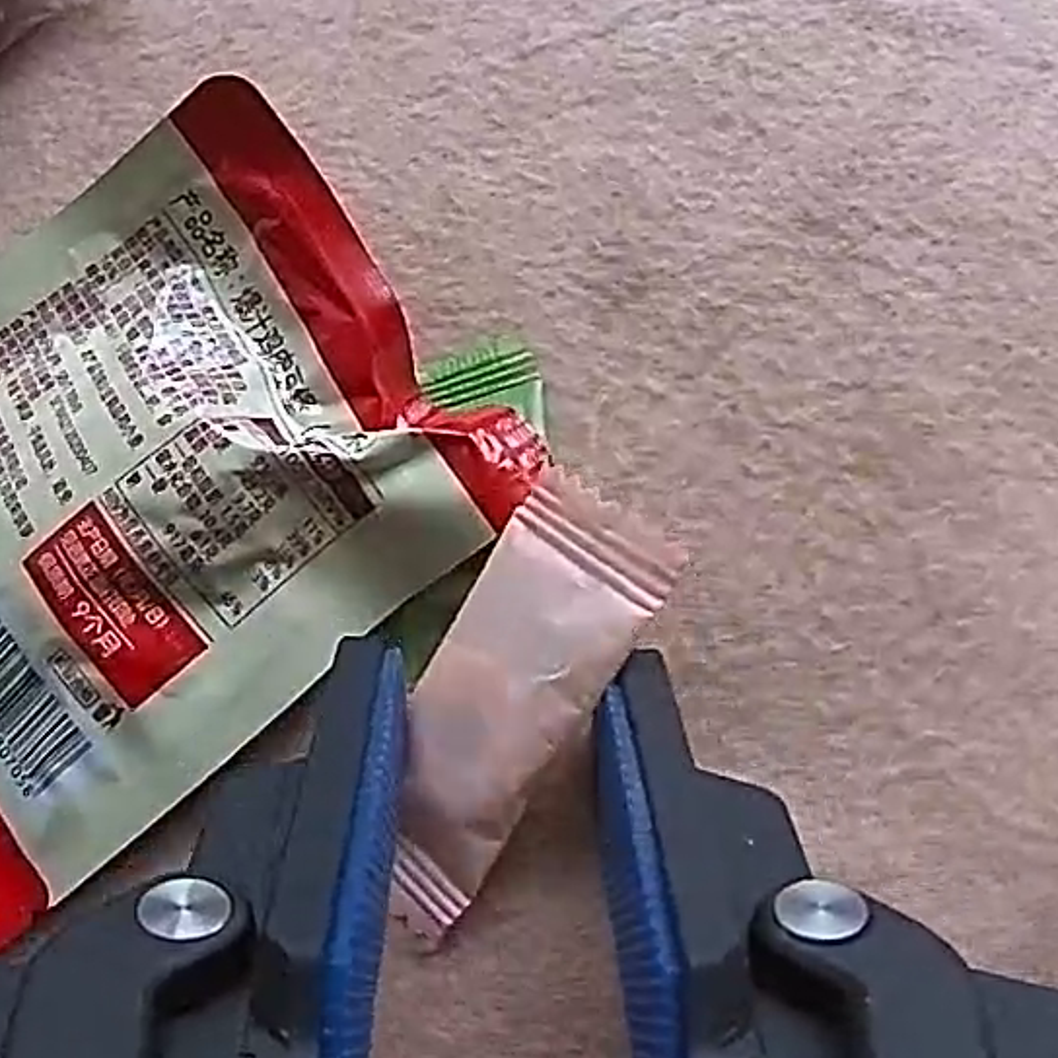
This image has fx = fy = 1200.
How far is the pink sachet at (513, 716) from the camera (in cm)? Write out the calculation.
True size ~ 1.7 cm
Opposite edges: (427, 661), (568, 752)
Apparent size = sqrt((568 - 427)**2 + (752 - 661)**2) = 168 px
Distance from the camera = focal length * true size / apparent size = 1200 * 1.7 / 168 = 12.1 cm
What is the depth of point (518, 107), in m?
0.171
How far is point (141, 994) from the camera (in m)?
0.068
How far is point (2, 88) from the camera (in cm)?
19.2
